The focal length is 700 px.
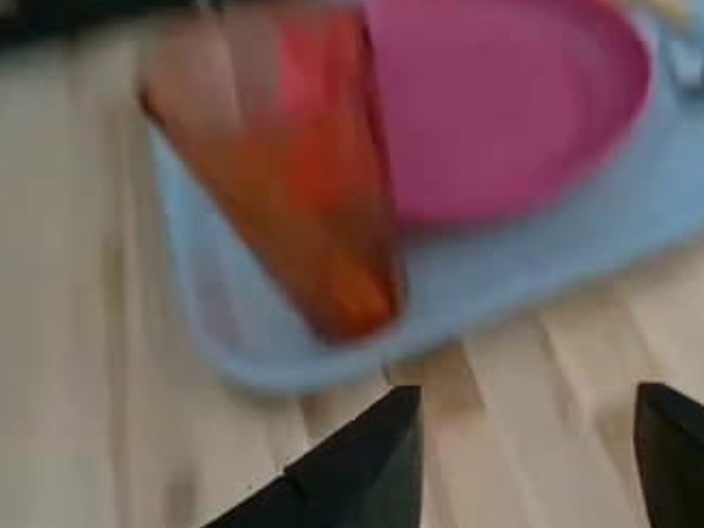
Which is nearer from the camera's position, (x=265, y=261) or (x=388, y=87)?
(x=265, y=261)

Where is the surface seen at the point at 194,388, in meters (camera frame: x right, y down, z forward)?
(-0.081, 0.067, 0.387)

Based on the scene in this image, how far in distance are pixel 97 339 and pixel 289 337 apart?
116mm

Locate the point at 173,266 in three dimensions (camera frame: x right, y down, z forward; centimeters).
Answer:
(-10.6, 0.2, 44.8)

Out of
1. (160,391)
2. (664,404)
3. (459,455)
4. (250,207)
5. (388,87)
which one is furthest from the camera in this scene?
(388,87)

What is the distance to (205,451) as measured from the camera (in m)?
0.36

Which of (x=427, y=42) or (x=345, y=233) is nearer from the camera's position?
(x=345, y=233)

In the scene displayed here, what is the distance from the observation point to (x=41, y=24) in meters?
0.63

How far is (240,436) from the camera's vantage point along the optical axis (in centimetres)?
36.2

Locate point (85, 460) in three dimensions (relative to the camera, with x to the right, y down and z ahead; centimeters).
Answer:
(-13.3, 10.0, 37.6)

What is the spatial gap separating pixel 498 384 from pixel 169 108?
0.639 ft

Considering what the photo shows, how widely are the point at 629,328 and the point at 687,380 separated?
4.0 centimetres

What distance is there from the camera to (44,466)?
1.243 ft

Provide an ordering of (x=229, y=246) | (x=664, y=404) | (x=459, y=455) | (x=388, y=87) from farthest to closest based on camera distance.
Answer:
(x=388, y=87) → (x=229, y=246) → (x=459, y=455) → (x=664, y=404)

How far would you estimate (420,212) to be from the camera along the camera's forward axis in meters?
0.40

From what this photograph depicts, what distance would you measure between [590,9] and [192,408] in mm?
369

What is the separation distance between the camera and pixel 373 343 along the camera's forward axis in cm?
36.3

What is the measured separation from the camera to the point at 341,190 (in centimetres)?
29.8

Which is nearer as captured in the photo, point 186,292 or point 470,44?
point 186,292

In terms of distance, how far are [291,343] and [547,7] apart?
316mm

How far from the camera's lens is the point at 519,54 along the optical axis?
49.5 cm

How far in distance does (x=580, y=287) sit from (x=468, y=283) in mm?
61

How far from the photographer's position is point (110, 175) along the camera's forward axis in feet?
1.70
